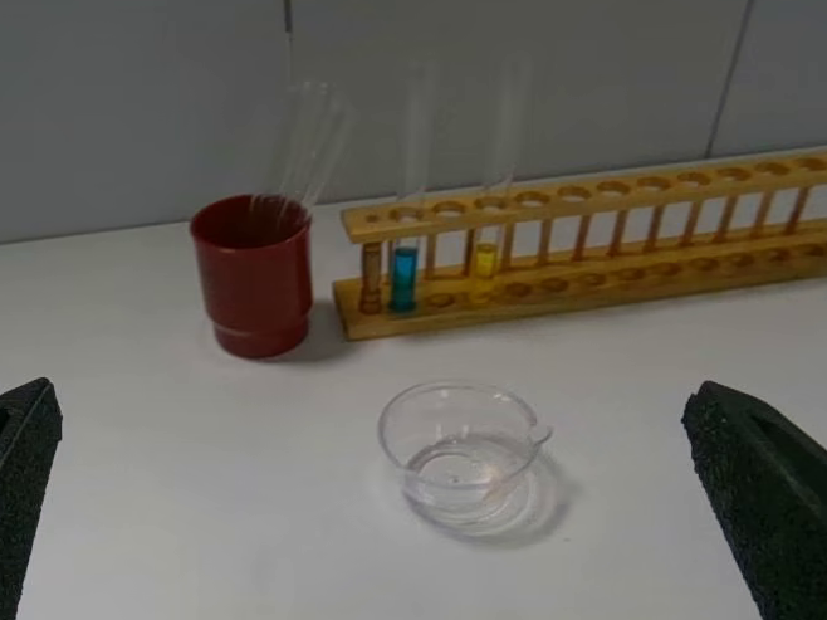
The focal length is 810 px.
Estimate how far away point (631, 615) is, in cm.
38.8
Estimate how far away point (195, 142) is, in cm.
69.7
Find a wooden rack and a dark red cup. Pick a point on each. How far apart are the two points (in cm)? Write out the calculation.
Wooden rack: at (681, 262), depth ≈ 58.6 cm
Dark red cup: at (250, 272), depth ≈ 51.2 cm
Offset across the image ≈ 30.8 cm
Depth offset = 58.6 − 51.2 = 7.4 cm
Distance = √(offset across the image² + depth offset²) = √(30.8² + 7.4²) = 31.7 cm
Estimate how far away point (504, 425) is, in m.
0.491
